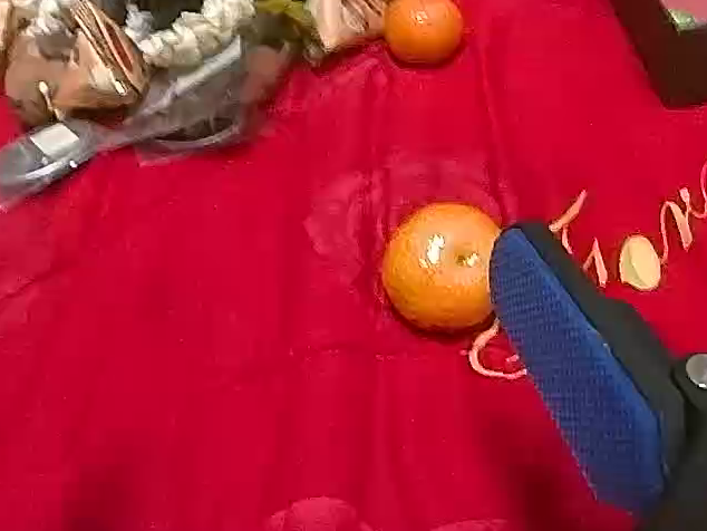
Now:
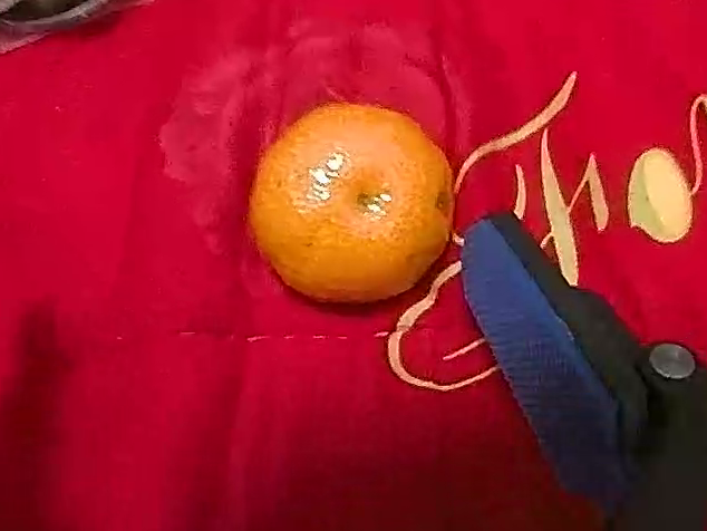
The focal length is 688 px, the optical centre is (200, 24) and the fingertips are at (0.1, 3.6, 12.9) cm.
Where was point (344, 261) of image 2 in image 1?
[450, 298]
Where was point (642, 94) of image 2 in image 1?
[630, 201]
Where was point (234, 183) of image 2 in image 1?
[361, 258]
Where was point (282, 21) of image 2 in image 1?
[381, 153]
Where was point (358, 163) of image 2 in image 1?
[457, 236]
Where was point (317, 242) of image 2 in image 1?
[433, 285]
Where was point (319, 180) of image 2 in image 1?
[434, 248]
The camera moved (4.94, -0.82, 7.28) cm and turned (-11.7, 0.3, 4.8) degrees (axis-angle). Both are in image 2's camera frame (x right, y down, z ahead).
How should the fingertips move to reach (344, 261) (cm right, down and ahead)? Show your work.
In image 1: (450, 298)
Lens distortion: too large to triangulate
Depth ≈ 11.8 cm
Right of the camera ≈ 2.6 cm
Down from the camera ≈ 4.3 cm
Offset = (right, down, depth) - fingertips = (2.6, 4.3, 11.8) - (0.1, 3.6, 12.9) = (2.5, 0.7, -1.1) cm
Between the fingers? maybe
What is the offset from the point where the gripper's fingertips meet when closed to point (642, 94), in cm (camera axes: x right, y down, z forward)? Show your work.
In image 1: (630, 201)
Lens distortion: too large to triangulate
Depth ≈ 13.2 cm
Right of the camera ≈ 10.0 cm
Down from the camera ≈ 1.6 cm
Offset = (right, down, depth) - fingertips = (10.0, 1.6, 13.2) - (0.1, 3.6, 12.9) = (9.9, -2.0, 0.3) cm
Between the fingers? no
